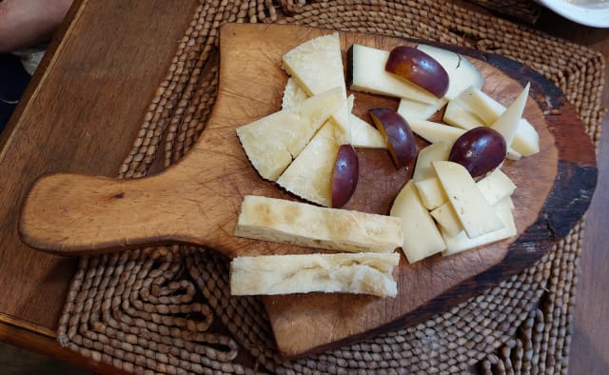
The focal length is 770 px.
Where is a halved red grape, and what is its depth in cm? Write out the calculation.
Pixel: (344, 175)
Edge pixels: (338, 207), (350, 145)
Size in the image = sqrt((350 - 338)^2 + (207 - 145)^2) = 63 px
Actual size ≈ 3.3 cm
Distance = focal length * actual size / size in the image = 770 * 3.3 / 63 = 40.3 cm
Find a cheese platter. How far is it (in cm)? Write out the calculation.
Pixel: (233, 176)
Edge pixels: (24, 205), (595, 181)
Size in the image = sqrt((595 - 24)^2 + (205 - 181)^2) = 572 px
Actual size ≈ 30.0 cm
Distance = focal length * actual size / size in the image = 770 * 30.0 / 572 = 40.4 cm
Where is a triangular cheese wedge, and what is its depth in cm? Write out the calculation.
Pixel: (321, 72)
Edge pixels: (306, 41), (350, 141)
Size in the image = sqrt((350 - 306)^2 + (141 - 41)^2) = 109 px
Actual size ≈ 6.0 cm
Distance = focal length * actual size / size in the image = 770 * 6.0 / 109 = 42.4 cm
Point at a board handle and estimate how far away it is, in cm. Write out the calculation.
Pixel: (108, 213)
Edge pixels: (21, 215), (213, 217)
Size in the image = sqrt((213 - 21)^2 + (217 - 215)^2) = 192 px
Actual size ≈ 9.5 cm
Distance = focal length * actual size / size in the image = 770 * 9.5 / 192 = 38.1 cm
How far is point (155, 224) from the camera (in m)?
0.388
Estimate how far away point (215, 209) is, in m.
0.399
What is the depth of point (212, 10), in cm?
47.4
